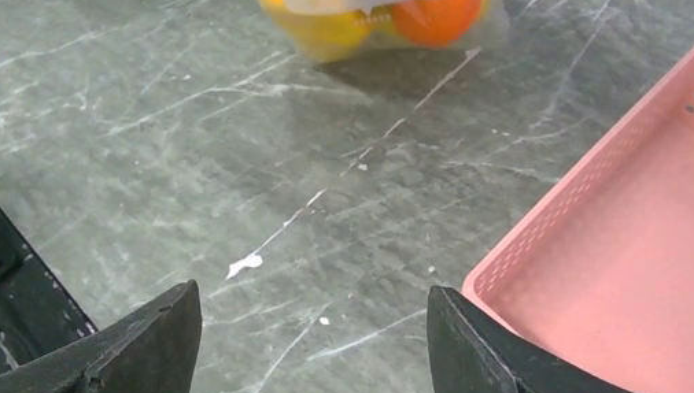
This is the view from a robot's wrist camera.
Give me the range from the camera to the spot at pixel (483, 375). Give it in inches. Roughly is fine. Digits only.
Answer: 4
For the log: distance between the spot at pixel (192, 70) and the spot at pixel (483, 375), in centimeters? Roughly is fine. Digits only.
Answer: 56
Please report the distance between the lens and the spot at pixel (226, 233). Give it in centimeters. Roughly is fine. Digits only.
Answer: 51
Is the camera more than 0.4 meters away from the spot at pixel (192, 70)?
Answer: yes
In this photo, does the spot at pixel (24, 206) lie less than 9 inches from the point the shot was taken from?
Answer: no
